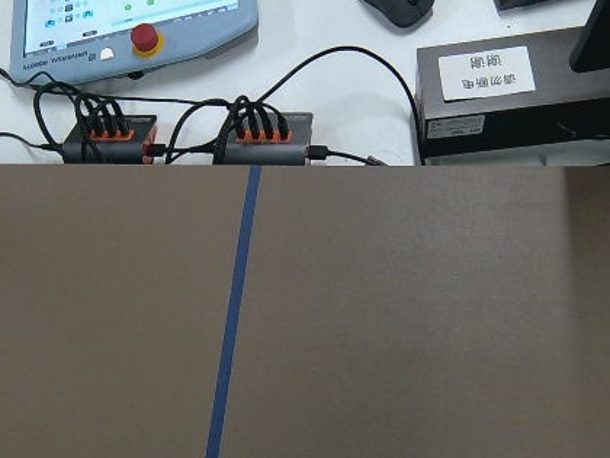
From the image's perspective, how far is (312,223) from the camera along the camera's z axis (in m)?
0.556

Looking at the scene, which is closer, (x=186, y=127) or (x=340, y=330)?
(x=340, y=330)

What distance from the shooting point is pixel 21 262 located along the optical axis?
0.581 meters

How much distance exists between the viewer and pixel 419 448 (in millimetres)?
473

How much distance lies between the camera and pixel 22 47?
0.789m

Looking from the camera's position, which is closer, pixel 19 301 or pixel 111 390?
pixel 111 390

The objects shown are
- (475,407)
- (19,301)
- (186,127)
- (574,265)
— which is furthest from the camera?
(186,127)

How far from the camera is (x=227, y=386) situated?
0.510 meters

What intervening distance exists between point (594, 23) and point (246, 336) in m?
0.340

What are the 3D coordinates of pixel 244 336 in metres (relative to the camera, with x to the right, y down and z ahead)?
(-0.048, 0.085, 0.525)

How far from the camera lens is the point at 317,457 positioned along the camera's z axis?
48.0cm

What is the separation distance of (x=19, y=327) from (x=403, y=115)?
42.6cm

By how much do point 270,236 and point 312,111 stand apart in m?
0.216

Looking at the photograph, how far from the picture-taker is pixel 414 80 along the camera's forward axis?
72.4 centimetres

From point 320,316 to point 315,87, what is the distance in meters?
0.307

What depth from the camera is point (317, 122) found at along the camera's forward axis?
2.356ft

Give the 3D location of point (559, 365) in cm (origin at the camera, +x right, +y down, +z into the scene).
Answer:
(18.1, 9.8, 48.4)

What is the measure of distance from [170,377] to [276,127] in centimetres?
29.1

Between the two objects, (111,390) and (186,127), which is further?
(186,127)

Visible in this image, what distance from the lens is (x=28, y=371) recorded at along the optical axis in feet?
1.762

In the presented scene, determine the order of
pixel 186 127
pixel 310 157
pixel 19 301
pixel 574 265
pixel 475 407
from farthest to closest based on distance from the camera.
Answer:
pixel 186 127 → pixel 310 157 → pixel 19 301 → pixel 574 265 → pixel 475 407

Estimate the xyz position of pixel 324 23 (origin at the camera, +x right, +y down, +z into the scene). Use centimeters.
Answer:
(2.1, -23.0, 77.2)

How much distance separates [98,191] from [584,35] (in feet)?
1.358
